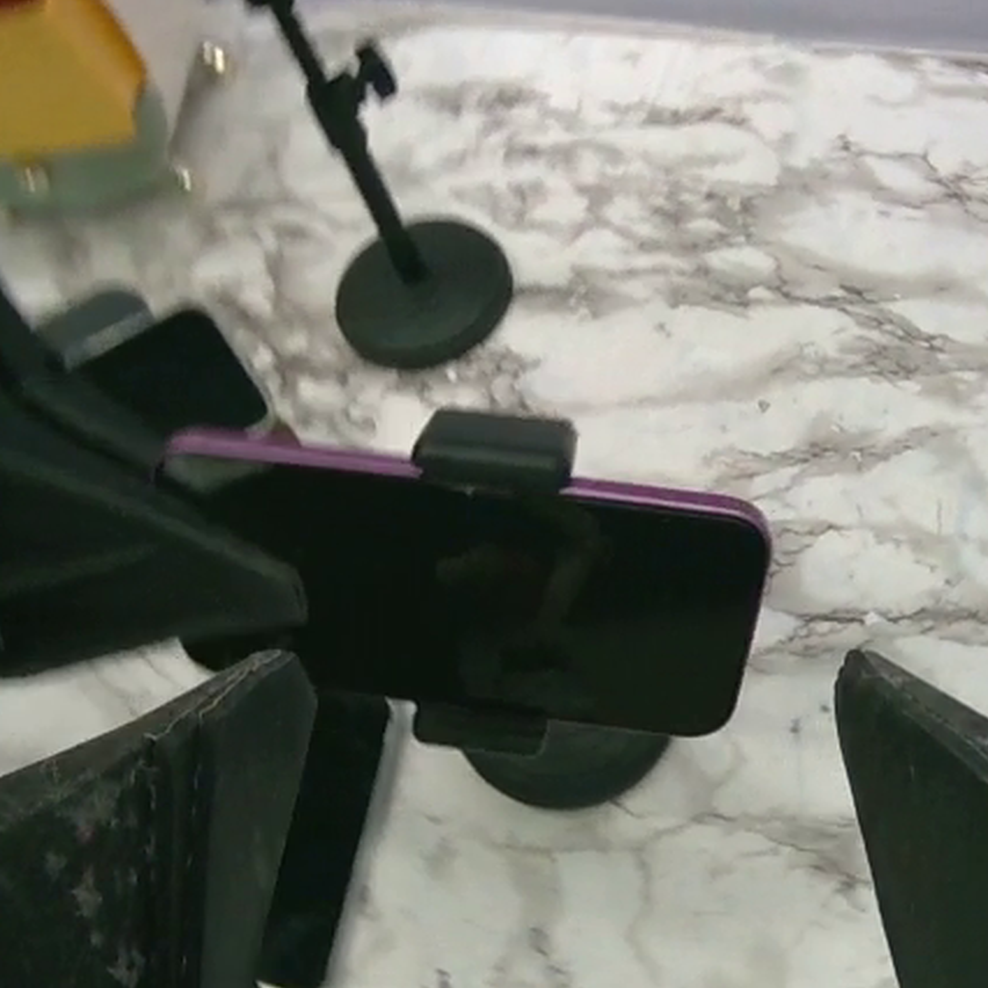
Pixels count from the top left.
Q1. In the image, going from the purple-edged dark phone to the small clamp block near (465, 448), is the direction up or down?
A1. up

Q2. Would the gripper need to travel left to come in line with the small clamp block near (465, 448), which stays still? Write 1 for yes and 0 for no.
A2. 1

